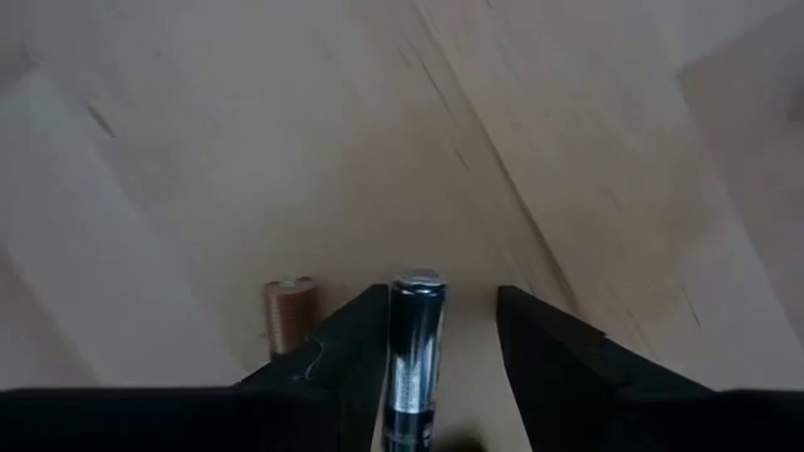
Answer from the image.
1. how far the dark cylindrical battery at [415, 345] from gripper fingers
0.018 metres
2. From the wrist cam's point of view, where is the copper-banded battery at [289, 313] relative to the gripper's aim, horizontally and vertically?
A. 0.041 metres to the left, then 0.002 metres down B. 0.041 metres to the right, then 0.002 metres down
A. 0.041 metres to the left, then 0.002 metres down
